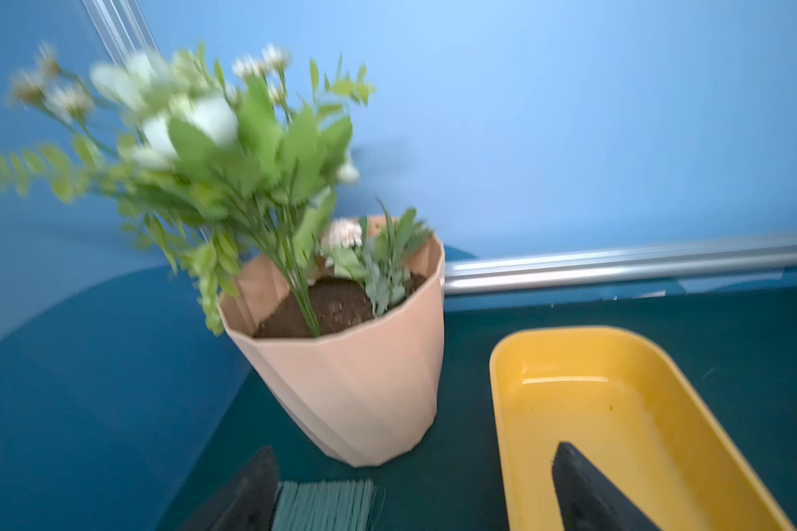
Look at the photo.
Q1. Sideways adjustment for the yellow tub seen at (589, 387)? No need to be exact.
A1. 19 cm right

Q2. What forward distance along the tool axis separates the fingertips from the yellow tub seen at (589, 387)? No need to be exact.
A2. 19 cm

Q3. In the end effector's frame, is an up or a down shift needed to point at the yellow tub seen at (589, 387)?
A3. down

